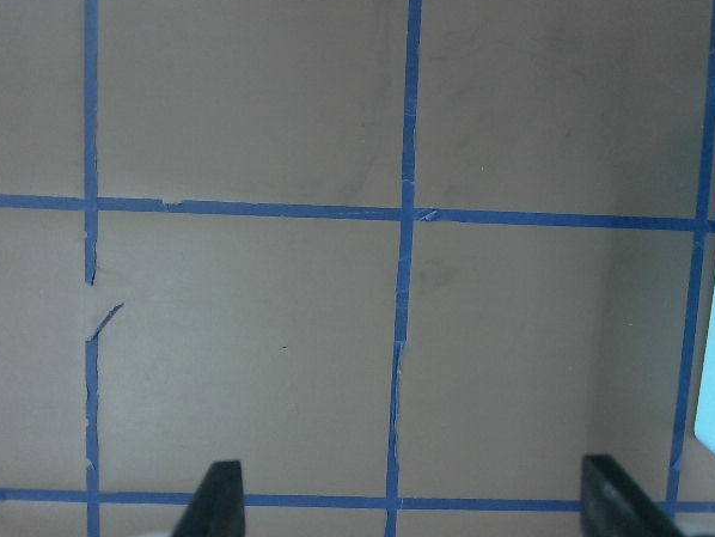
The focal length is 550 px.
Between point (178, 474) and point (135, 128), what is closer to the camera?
point (135, 128)

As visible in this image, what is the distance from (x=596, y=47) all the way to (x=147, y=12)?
0.343 m

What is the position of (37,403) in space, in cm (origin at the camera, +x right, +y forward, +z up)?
(-25.8, 45.1, -10.9)

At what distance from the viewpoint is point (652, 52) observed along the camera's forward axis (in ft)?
1.388

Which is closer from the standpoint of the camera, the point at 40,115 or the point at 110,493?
the point at 40,115

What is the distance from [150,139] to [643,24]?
39.2 centimetres

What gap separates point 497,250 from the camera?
440 mm

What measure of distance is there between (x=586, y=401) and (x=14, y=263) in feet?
1.550

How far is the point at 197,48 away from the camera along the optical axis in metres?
0.421

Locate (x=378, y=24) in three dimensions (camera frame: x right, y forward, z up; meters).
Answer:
(0.016, 0.419, 0.186)

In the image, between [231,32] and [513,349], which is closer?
[231,32]

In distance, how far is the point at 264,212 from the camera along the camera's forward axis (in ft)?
1.427

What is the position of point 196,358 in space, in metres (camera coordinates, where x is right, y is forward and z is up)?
(-0.129, 0.448, -0.072)

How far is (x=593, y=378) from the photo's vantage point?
0.452 meters

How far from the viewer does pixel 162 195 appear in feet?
1.420

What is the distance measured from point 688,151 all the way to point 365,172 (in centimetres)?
25.8

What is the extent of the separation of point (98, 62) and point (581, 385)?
1.504ft

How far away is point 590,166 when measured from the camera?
0.433m

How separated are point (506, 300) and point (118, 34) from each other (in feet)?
1.192

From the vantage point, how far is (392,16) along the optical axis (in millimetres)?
419

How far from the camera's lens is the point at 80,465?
0.457 m
